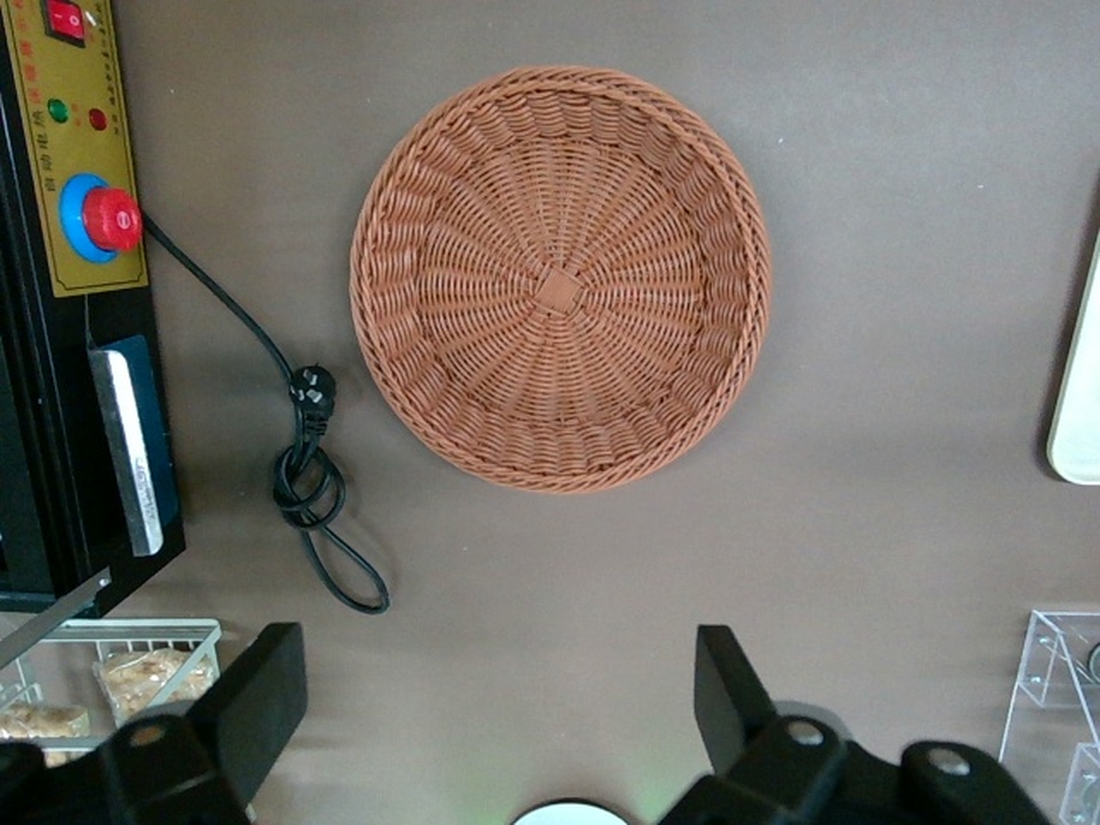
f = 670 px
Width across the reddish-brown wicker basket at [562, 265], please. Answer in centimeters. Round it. About 29 centimeters
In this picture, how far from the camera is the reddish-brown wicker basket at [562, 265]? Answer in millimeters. About 500 millimeters
